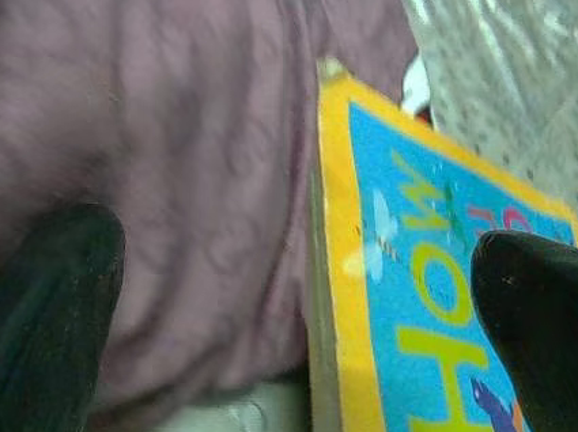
If I'm looking through this camera, how far away is the spot at (221, 45) (cm)? Reply in plain English.
I'd say 13.6 cm.
I need to know if the spot at (503, 140) is closer than 30 cm to the camera. True or false?
false
How far off is the spot at (248, 302) from whoever took this picture (cm)? Reply in plain English.
It's 13.8 cm away.
Estimate the camera's range to the spot at (419, 234). [cm] Reply in plain English.
20.4 cm.
Which is nearest the camera out of the spot at (525, 84) and the spot at (359, 105)? Reply in plain English.
The spot at (359, 105) sits closer.
For the log: distance between the spot at (556, 136) and the spot at (503, 140) (cm)? Reply in plain English.
Roughly 7.2 cm.
